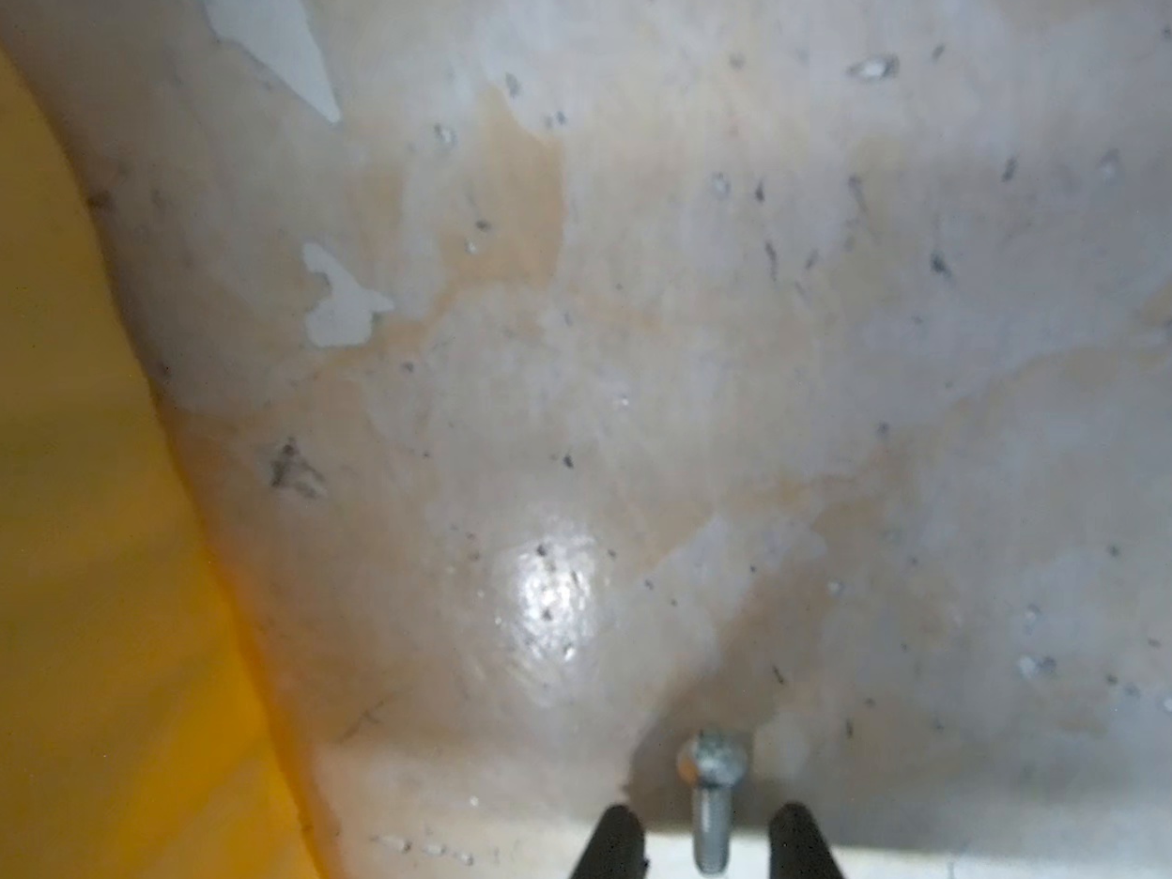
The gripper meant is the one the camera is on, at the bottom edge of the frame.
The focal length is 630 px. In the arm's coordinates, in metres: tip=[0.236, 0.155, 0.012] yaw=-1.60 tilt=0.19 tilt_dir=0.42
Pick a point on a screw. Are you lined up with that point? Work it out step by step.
Screw: pixel (712, 758)
Where the gripper would land: (675, 829)
Error right in the image ≈ 0.006 m
Error up in the image ≈ 0.014 m
Image right, in the arm's axes = (cos(yaw), sin(yaw)) = (cos(-1.60), sin(-1.60)) = (-0.029, -1.000)
Image up, in the arm's axes = (-sin(yaw), cos(yaw)) = (1.000, -0.029)
Move = error right * image right + error up * image up = 0.006 * (-0.029, -1.000) + 0.014 * (1.000, -0.029) = (0.014, -0.006) m
Goal = tip + move = (0.236, 0.155) + (0.014, -0.006) = (0.250, 0.149) m
Distance to move = sqrt(0.014^2 + (-0.006)^2) = 0.015 m
Lined up (within 0.02 m)? 0.015 < 0.02, so yes
